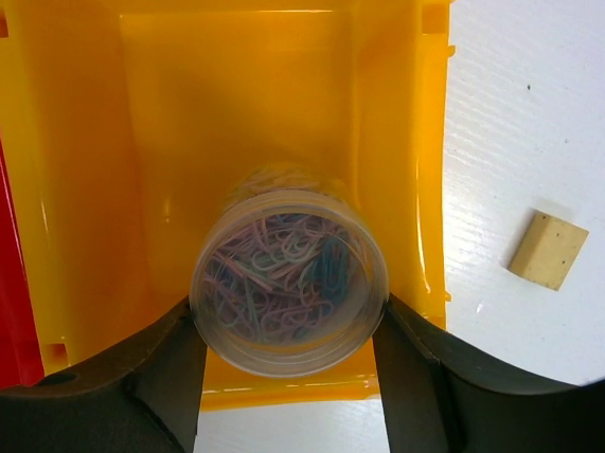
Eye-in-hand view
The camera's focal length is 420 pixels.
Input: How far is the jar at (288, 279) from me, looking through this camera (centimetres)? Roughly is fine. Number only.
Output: 12
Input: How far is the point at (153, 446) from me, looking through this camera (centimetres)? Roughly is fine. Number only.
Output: 8
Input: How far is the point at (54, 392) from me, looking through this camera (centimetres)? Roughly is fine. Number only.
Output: 6
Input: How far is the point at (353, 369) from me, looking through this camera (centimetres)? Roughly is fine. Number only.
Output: 17
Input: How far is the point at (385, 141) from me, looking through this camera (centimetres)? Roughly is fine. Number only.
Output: 16
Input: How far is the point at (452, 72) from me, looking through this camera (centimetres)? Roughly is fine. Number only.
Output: 19
